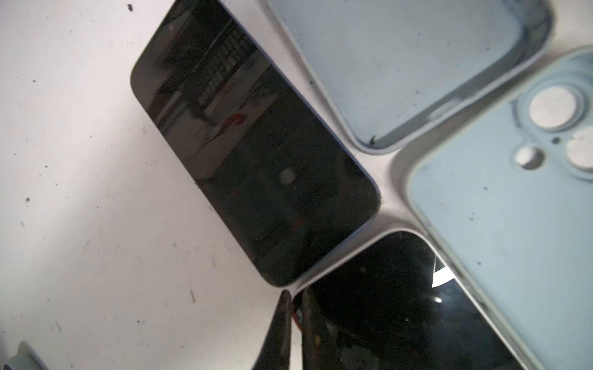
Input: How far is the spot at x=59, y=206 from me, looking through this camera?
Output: roughly 0.174 meters
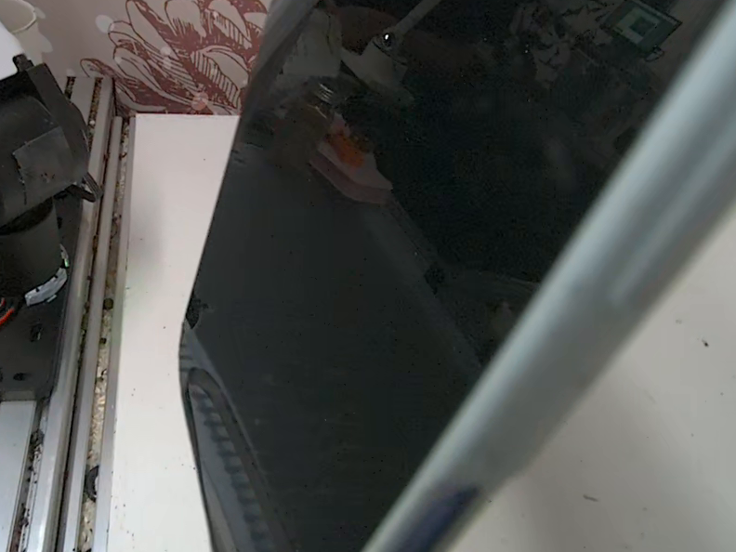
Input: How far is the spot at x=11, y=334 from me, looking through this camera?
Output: roughly 0.388 meters
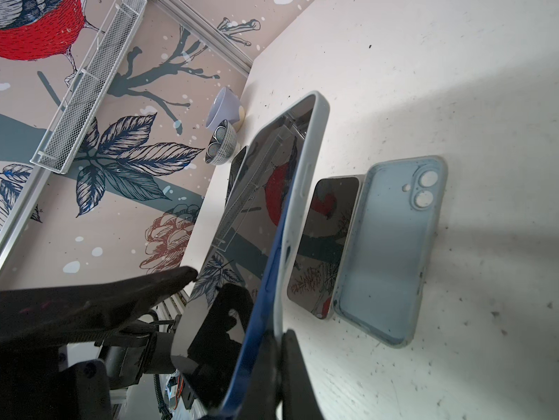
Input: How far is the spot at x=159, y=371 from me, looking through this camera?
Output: roughly 0.416 meters
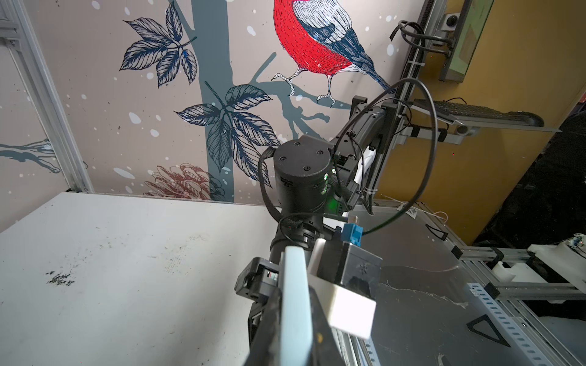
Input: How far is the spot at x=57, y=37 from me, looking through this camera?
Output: roughly 0.511 meters
